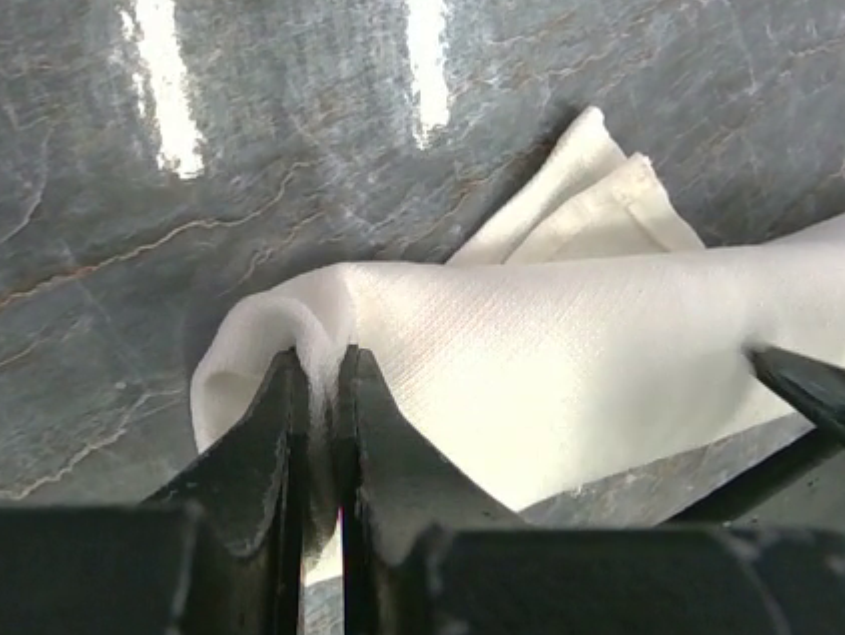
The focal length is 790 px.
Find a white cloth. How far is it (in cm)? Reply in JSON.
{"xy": [567, 355], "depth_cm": 17.0}
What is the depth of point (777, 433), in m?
0.300
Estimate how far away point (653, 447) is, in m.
0.197
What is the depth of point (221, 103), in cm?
13.8
